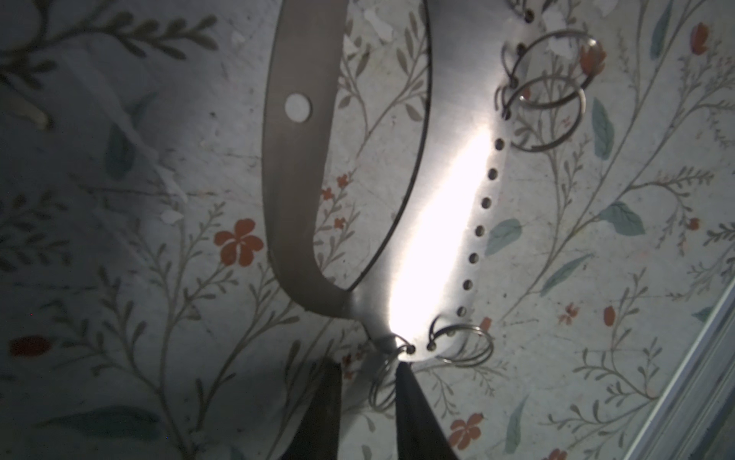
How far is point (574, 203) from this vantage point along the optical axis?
0.359ft

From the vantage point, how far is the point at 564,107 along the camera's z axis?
0.100 meters

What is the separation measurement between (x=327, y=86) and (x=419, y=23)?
36mm

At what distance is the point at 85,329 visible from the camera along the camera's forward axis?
0.249ft

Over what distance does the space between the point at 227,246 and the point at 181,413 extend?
0.056m

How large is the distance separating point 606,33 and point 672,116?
0.167 ft

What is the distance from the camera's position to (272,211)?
3.23 inches

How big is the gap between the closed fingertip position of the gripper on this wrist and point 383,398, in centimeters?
1.8

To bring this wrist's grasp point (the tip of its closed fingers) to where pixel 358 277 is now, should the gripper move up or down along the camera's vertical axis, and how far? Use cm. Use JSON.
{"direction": "up", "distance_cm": 3.5}

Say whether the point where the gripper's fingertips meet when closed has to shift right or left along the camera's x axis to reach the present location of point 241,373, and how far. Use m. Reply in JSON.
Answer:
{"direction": "left", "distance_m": 0.043}

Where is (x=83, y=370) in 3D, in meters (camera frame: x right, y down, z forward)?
(-0.086, 0.039, 0.078)

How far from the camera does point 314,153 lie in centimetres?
8.2

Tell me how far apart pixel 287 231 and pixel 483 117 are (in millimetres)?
78

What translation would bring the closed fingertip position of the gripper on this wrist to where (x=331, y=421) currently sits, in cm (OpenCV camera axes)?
(-0.9, -0.2, -2.3)

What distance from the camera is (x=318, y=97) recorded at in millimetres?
79

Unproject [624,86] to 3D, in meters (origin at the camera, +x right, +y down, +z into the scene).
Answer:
(0.105, -0.055, 0.105)

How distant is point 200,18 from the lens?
0.228 ft

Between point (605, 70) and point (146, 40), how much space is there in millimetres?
156

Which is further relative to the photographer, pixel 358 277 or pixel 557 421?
pixel 557 421

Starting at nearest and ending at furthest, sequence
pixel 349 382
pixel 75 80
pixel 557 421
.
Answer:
pixel 75 80 → pixel 349 382 → pixel 557 421

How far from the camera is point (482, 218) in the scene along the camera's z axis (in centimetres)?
10.0

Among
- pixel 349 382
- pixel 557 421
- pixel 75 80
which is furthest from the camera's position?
pixel 557 421

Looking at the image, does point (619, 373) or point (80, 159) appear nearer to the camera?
point (80, 159)

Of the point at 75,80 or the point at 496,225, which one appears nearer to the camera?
the point at 75,80

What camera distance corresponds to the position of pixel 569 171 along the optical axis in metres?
0.106

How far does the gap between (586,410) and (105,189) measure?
0.727ft

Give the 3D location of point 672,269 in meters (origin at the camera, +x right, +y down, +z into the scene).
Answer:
(0.155, 0.019, 0.131)
